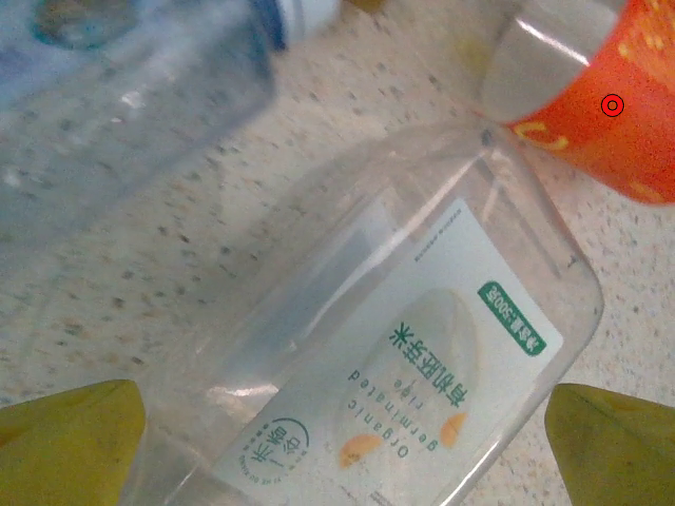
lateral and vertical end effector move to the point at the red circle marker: Right: 0.079 m, then up: 0.057 m
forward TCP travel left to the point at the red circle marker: 0.061 m
